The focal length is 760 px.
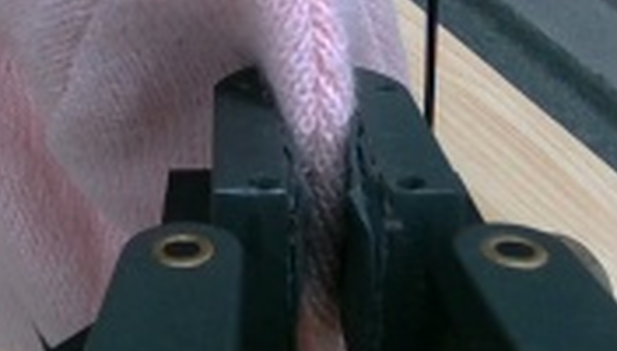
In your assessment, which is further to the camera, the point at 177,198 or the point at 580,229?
the point at 580,229

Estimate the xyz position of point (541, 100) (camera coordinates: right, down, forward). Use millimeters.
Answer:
(392, -131, 1323)

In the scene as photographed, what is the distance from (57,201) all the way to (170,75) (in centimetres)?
4.7

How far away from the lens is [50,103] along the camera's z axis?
0.352 ft

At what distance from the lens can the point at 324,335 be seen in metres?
0.093

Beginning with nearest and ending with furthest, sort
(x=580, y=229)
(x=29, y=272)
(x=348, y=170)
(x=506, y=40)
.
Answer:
(x=348, y=170) < (x=29, y=272) < (x=580, y=229) < (x=506, y=40)

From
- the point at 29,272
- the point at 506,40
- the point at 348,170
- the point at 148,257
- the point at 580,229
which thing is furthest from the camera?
the point at 506,40

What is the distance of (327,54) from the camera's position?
0.092 metres

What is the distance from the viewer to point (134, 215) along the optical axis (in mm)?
116

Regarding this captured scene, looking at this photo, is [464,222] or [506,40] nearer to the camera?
[464,222]

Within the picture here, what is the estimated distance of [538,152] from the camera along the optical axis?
433 mm

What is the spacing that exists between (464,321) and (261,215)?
21 millimetres

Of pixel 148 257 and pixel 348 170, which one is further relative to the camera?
pixel 348 170

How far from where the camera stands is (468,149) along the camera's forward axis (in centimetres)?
41.8

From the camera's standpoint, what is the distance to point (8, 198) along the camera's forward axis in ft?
0.440

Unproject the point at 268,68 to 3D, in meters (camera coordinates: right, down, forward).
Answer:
(-0.005, -0.013, 0.093)

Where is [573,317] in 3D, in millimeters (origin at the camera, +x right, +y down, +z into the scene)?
(21, 11, 64)

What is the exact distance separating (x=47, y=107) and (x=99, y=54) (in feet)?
0.063

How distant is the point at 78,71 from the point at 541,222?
1.135ft

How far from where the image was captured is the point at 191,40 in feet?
0.313

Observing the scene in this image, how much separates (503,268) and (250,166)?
0.026 metres

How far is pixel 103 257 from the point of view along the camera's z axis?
13.7cm
